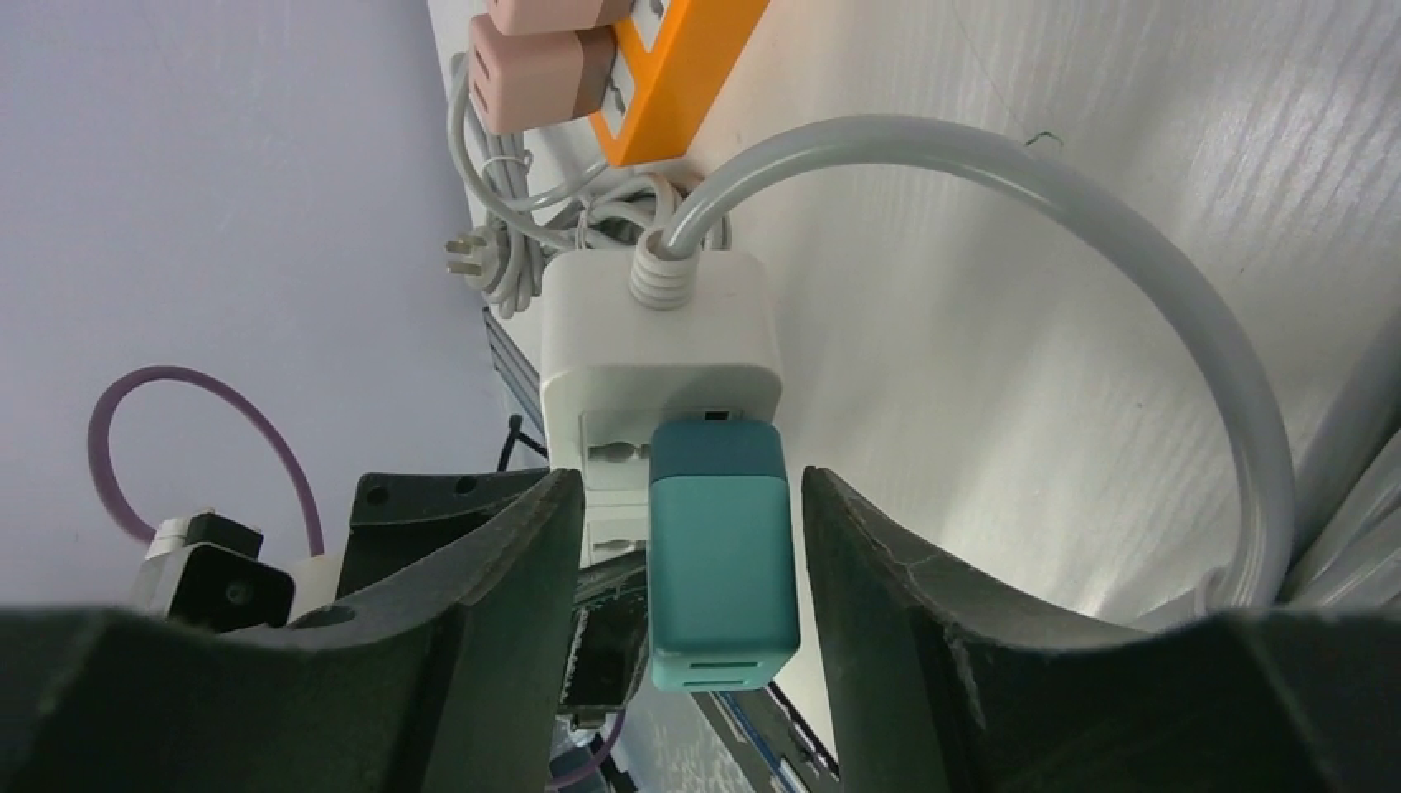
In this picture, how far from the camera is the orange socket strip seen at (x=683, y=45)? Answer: I'd say 23 cm.
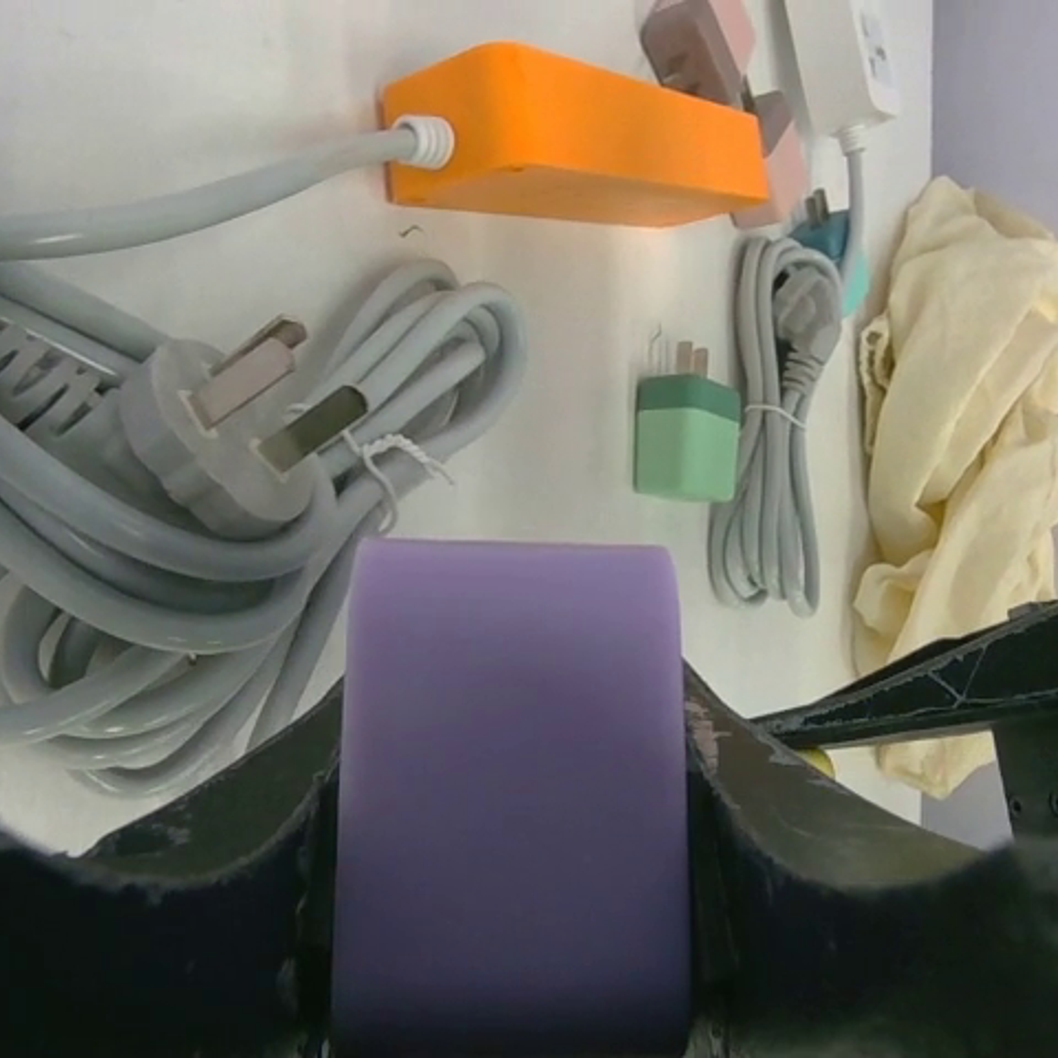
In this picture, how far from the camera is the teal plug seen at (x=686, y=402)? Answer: I'd say 36 cm.
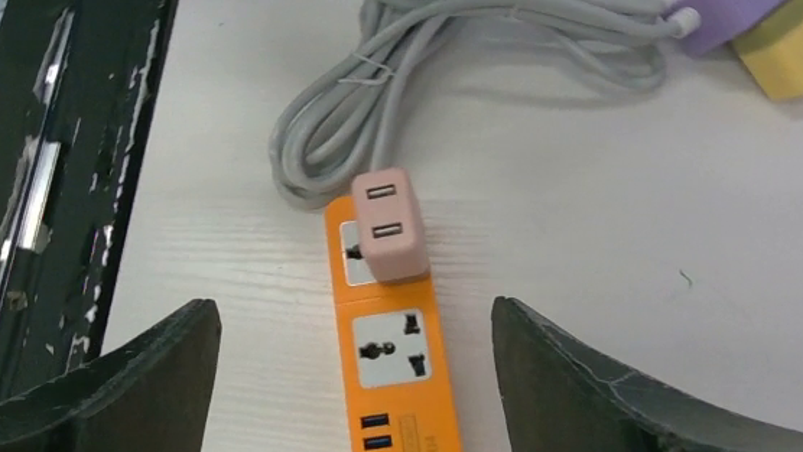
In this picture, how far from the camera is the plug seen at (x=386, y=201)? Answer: I'd say 26 cm.
